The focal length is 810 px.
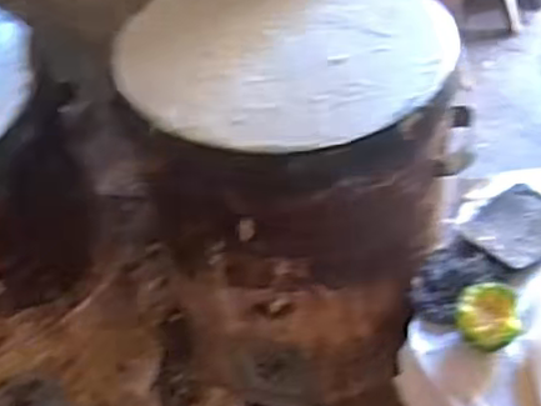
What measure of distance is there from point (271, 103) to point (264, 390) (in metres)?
0.47

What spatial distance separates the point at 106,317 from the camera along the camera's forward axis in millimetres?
1210

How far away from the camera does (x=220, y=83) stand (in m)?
0.90

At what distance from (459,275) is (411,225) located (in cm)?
9.8

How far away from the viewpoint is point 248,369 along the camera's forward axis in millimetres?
1130

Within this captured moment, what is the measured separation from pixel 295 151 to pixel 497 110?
1585 millimetres

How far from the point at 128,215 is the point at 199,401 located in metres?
0.30

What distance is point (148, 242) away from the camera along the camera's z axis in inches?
50.10

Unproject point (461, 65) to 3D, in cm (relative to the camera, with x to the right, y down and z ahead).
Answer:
(22.0, -15.9, 92.6)

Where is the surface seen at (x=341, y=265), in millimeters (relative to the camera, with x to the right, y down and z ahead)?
(83, 73, 948)

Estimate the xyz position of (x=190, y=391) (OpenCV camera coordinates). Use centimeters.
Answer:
(-11.2, 27.0, 118.6)

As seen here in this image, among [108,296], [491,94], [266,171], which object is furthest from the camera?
[491,94]

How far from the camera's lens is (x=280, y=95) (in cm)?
87.7

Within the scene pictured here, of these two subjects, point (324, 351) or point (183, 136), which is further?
point (324, 351)

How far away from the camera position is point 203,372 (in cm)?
118.6

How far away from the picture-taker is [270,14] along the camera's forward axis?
3.418ft

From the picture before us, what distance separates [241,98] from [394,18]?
0.696 ft

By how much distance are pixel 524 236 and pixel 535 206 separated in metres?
0.06

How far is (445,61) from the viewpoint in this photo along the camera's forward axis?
89.5cm

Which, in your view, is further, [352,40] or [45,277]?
[45,277]

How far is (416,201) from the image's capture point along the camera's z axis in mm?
959

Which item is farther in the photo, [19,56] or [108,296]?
[108,296]

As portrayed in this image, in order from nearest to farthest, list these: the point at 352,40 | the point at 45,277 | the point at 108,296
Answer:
the point at 352,40 < the point at 45,277 < the point at 108,296
